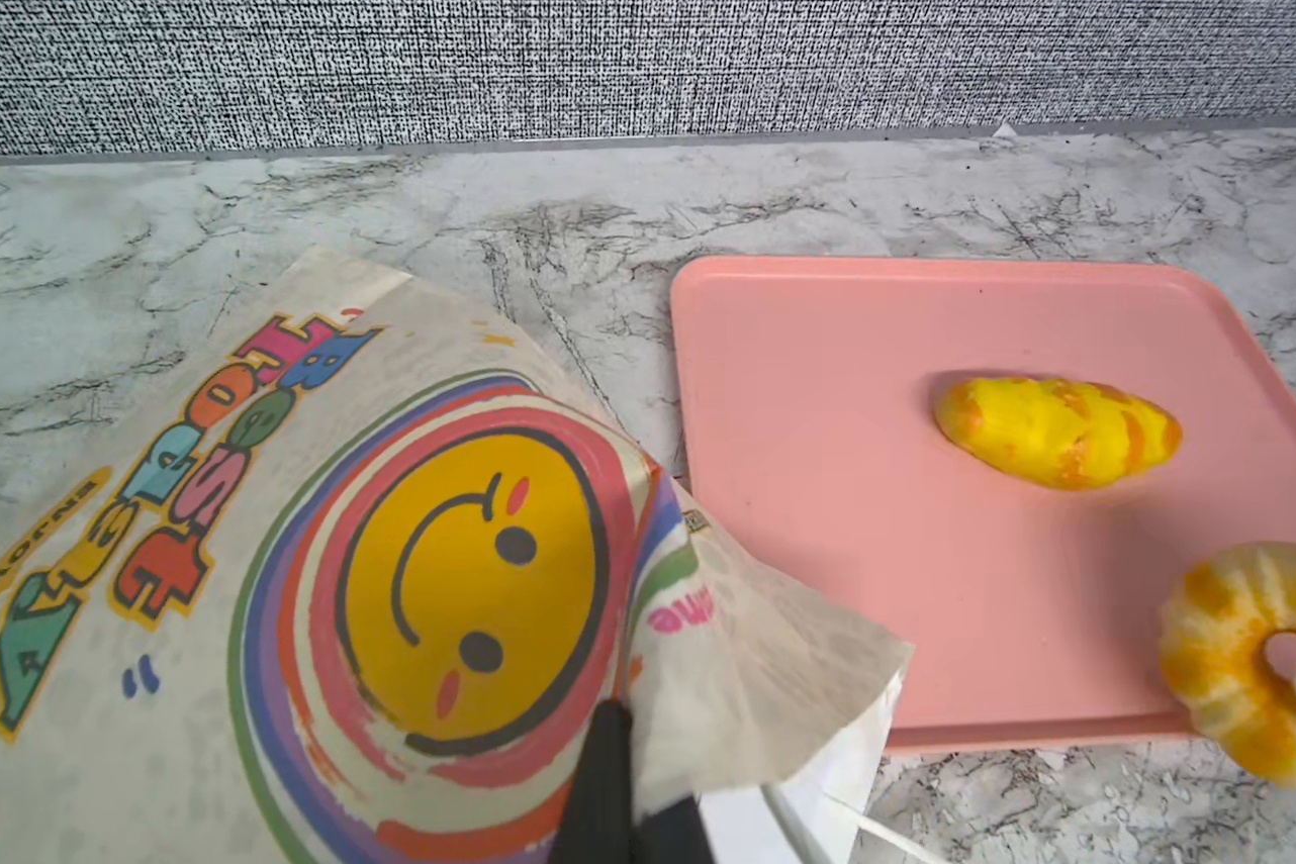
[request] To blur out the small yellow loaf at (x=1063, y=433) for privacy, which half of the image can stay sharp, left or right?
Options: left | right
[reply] left
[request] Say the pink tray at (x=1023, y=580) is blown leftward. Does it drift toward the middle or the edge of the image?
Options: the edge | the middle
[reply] the middle
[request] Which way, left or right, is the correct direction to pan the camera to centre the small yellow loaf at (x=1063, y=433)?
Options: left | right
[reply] right
